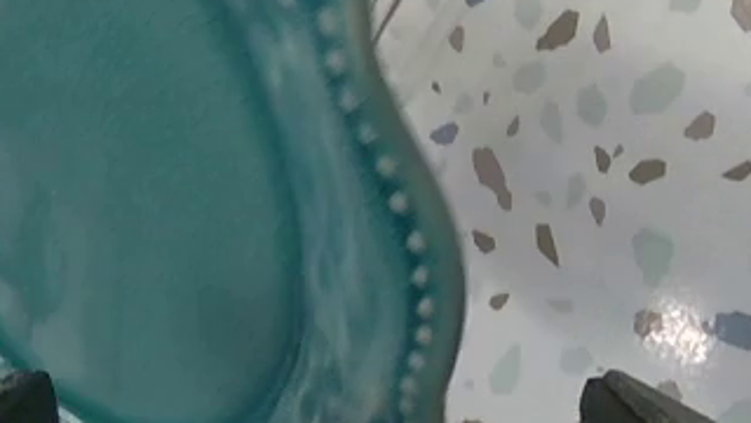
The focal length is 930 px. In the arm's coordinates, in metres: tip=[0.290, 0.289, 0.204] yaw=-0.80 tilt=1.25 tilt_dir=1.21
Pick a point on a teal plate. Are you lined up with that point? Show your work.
Teal plate: pixel (130, 172)
Spot straight below the gripper: (314, 391)
Error right in the image ≈ -0.022 m
Error up in the image ≈ 0.036 m
Image right, in the arm's axes = (cos(yaw), sin(yaw)) = (cos(-0.80), sin(-0.80)) = (0.697, -0.717)
Image up, in the arm's axes = (-sin(yaw), cos(yaw)) = (0.717, 0.697)
Move = error right · image right + error up · image up = -0.022 · (0.697, -0.717) + 0.036 · (0.717, 0.697) = (0.010, 0.041) m
Goal = tip + move = (0.290, 0.289) + (0.010, 0.041) = (0.300, 0.330) m
Distance to move = √(0.010² + 0.041²) = 0.042 m
Lined up (within 0.02 m)? 0.042 ≥ 0.02, so no
